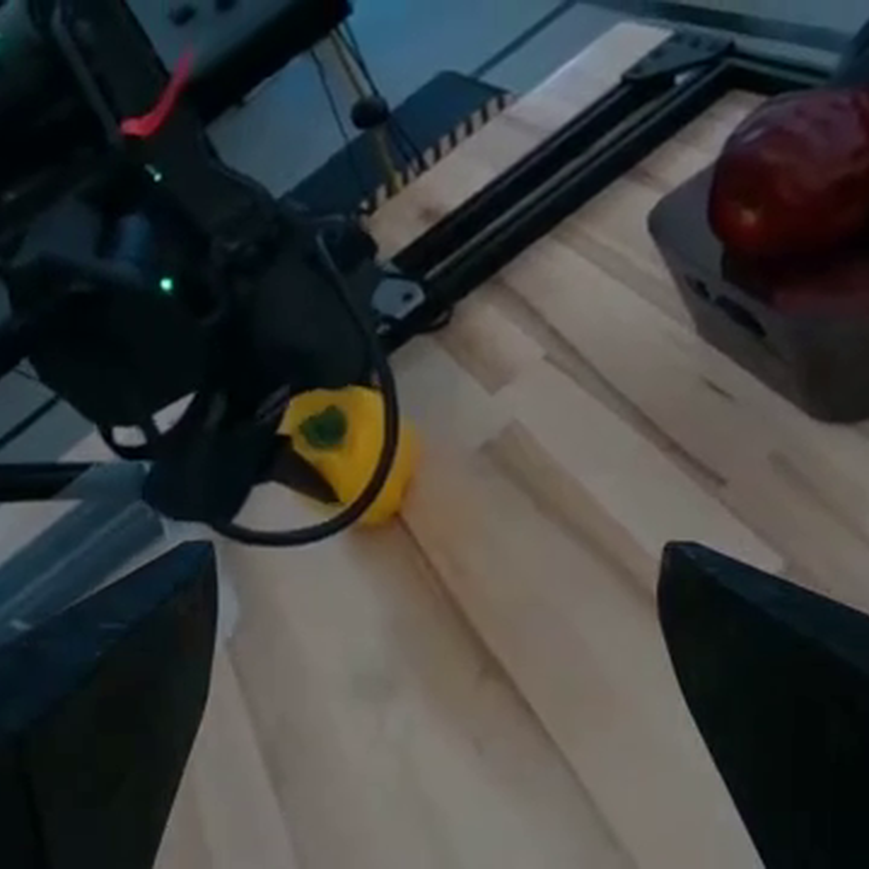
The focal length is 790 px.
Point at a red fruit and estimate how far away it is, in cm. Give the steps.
Position in the image: (805, 177)
Opposite edges: (789, 97), (814, 252)
Size in the image = sqrt((814 - 789)^2 + (252 - 97)^2) = 157 px
Physical size ≈ 7.0 cm
Distance = focal length * physical size / size in the image = 790 * 7.0 / 157 = 35.2 cm
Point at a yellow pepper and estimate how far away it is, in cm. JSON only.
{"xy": [331, 423], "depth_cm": 43.2}
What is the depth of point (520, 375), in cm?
51.2
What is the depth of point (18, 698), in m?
0.06
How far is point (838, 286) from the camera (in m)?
0.35
